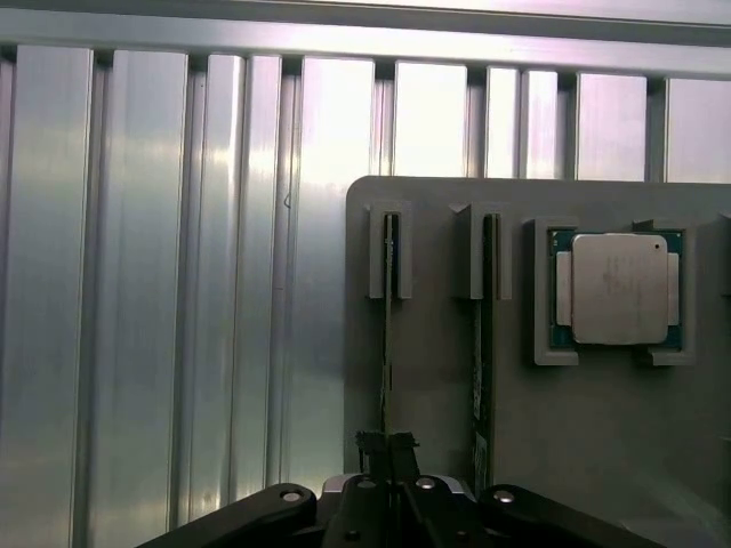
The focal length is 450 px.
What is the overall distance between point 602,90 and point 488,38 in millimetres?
55

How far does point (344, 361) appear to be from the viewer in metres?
0.19

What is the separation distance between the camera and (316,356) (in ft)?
0.61

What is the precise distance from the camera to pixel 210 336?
0.19 m

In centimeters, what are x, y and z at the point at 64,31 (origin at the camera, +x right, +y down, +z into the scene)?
(-12.7, -10.5, 18.8)

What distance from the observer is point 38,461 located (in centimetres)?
18.4

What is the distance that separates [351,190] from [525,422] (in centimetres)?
11.9

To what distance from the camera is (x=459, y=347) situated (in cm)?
18.3

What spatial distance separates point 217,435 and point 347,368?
6.2cm

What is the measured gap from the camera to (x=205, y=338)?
18.8 centimetres

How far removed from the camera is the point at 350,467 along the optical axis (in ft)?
0.60

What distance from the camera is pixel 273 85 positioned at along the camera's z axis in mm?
191

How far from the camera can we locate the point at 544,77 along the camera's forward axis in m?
0.20

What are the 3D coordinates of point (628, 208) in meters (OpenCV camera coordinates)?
(0.111, -0.030, 0.188)

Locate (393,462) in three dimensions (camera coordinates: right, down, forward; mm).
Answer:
(8, 51, 124)

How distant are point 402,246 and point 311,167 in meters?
0.06

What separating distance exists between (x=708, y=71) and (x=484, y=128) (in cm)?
10.4

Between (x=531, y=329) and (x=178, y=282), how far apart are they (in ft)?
0.48
